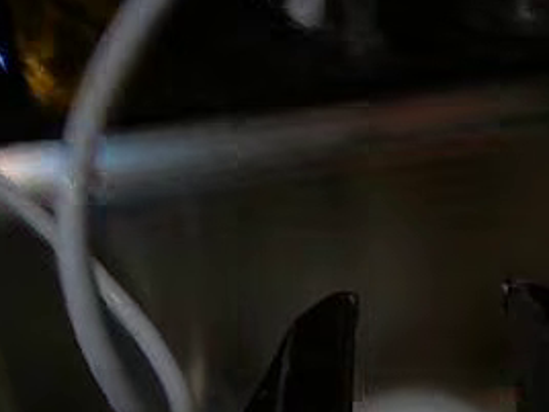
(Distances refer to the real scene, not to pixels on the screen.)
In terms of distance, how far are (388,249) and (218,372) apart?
119mm

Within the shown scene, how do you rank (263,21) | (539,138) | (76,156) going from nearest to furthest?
(76,156) → (539,138) → (263,21)

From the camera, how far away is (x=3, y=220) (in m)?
0.428

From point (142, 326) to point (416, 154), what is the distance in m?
0.163

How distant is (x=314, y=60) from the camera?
47.5 centimetres

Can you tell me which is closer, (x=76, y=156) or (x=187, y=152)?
(x=76, y=156)

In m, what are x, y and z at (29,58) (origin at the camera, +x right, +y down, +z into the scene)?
(-0.128, -0.079, 0.457)

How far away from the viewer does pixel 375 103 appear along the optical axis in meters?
0.438

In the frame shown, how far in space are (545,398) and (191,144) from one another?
0.363m

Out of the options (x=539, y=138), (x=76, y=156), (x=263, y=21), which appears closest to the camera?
(x=76, y=156)

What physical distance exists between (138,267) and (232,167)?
7.3cm

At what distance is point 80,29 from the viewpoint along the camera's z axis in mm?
449

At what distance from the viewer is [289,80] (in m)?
0.464

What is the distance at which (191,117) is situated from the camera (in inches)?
17.58

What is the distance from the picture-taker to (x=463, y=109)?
1.427 feet

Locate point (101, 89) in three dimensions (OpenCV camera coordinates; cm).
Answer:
(-6.0, -4.2, 30.2)

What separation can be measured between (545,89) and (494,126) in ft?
0.119

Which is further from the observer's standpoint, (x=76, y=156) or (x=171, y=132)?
(x=171, y=132)

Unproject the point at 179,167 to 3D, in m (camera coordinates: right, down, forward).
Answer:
(-0.048, -0.021, 0.438)

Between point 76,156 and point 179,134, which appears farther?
point 179,134

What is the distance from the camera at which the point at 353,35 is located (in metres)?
0.469

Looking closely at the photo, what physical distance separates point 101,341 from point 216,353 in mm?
188

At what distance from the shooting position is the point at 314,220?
442mm
